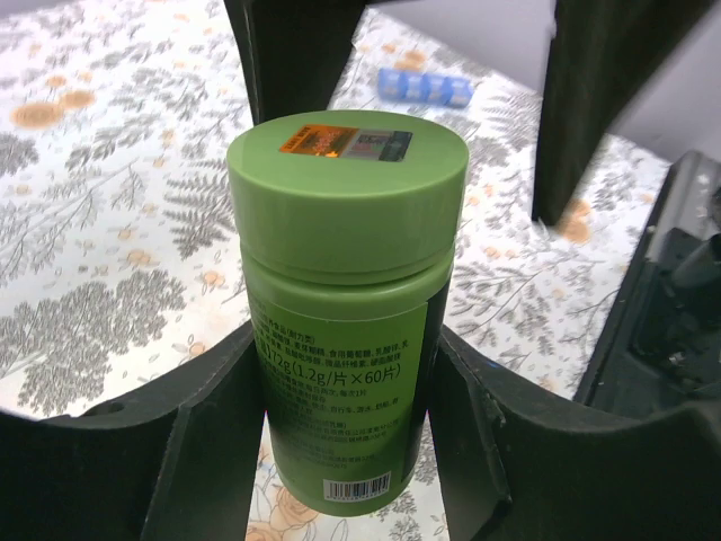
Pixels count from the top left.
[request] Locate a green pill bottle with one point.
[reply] 344,293
